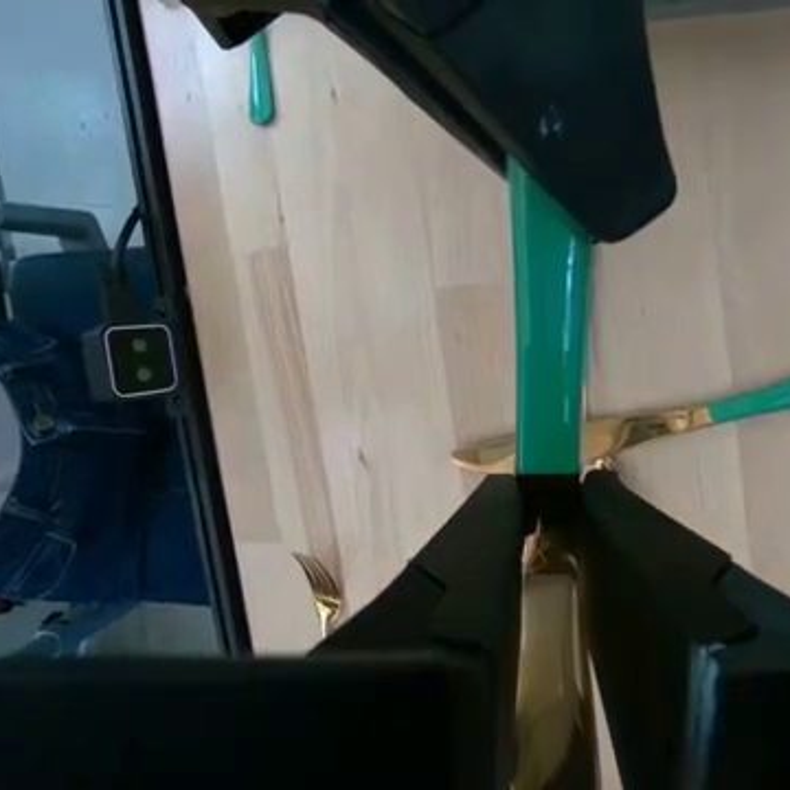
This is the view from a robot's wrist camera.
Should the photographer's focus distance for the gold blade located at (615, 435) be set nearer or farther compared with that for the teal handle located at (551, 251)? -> Farther.
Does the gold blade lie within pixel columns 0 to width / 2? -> No.
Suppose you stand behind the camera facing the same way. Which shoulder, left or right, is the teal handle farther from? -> Left.
